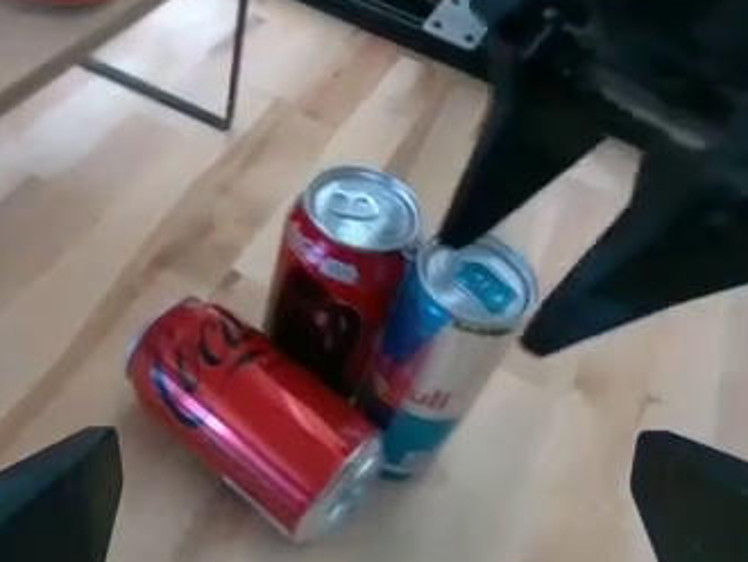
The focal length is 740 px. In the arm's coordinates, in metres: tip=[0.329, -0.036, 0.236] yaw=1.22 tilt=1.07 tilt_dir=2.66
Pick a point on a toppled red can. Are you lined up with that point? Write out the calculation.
Toppled red can: at (257, 418)
Spot straight below the gripper: below the picture
Error right in the picture ≈ 0.006 m
Error up in the picture ≈ 0.124 m
Picture right, in the arm's axes = (cos(yaw), sin(yaw)) = (cos(1.22), sin(1.22)) = (0.344, 0.939)
Picture up, in the arm's axes = (-sin(yaw), cos(yaw)) = (-0.939, 0.344)
Move = error right × picture right + error up × picture up = 0.006 × (0.344, 0.939) + 0.124 × (-0.939, 0.344) = (-0.114, 0.048) m
New position = tip + move = (0.329, -0.036) + (-0.114, 0.048) = (0.215, 0.012) m
Length of the move = √((-0.114)² + 0.048²) = 0.124 m
Lined up (within 0.02 m)? 0.124 ≥ 0.02, so no
